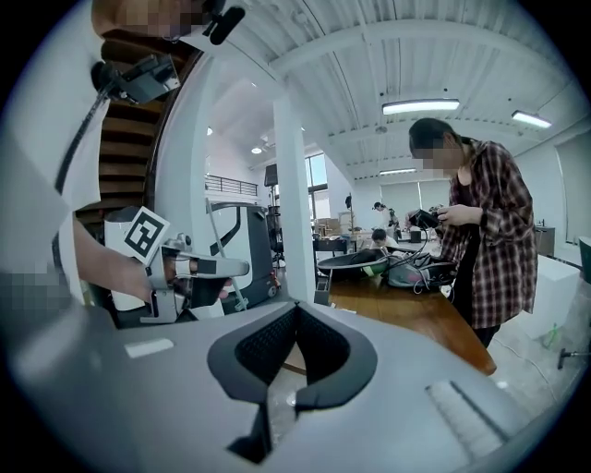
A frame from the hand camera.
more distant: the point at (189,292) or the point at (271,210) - The point at (271,210)
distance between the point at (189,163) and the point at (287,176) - 0.86 metres
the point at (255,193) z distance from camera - 7.13 metres
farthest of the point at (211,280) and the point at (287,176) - The point at (287,176)
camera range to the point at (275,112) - 1.30 metres
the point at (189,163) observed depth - 0.65 metres
